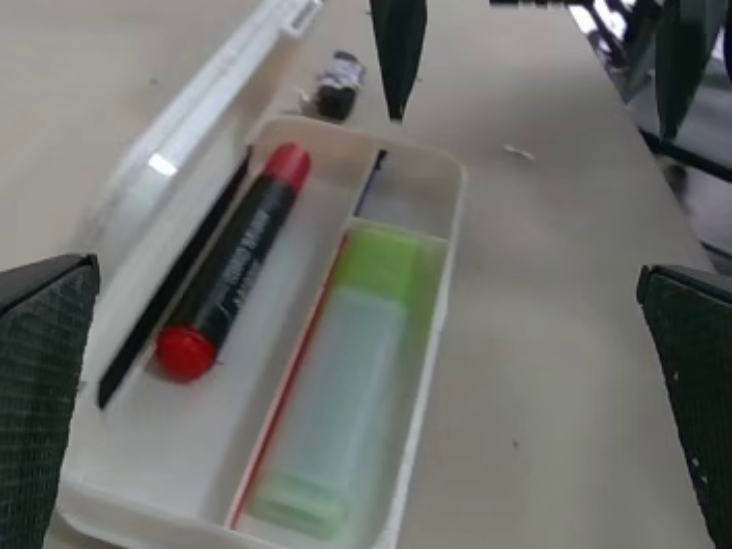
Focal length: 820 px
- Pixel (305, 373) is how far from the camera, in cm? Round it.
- It's roughly 24 cm from the lens.
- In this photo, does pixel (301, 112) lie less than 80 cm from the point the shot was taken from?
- yes
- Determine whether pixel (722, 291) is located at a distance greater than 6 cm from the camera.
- yes
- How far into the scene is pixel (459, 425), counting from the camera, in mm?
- About 241 mm from the camera.
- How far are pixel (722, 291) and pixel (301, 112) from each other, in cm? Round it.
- approx 29 cm
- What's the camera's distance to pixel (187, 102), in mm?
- It's 159 mm away.
